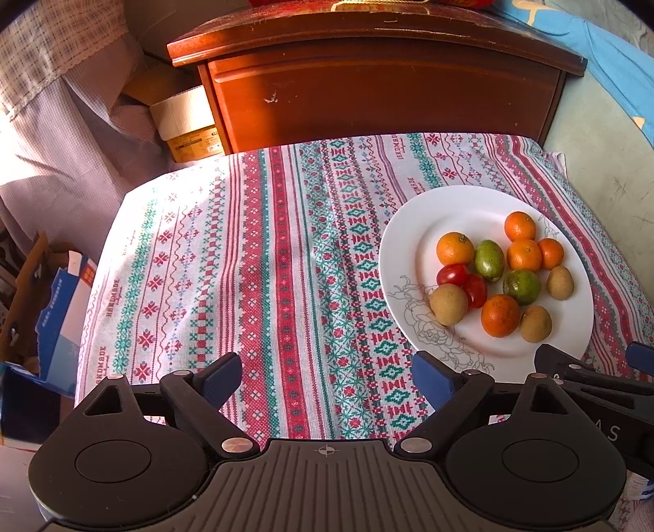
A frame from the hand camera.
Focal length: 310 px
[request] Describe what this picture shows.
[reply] A black gripper reaches over a table with a patterned cloth, where a plate holds an assortment of small round fruits, with wooden furniture and boxes around it.
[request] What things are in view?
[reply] A plate of small round fruits, a patterned tablecloth, a brown wooden piece of furniture, some cardboard boxes, draped fabric and a black gripper.
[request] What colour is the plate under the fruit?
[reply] White
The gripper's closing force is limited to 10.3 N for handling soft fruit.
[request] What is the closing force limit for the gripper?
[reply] 10.3 N
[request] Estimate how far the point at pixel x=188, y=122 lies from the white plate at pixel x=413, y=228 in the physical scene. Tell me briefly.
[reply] Estimated: 38.5 cm.
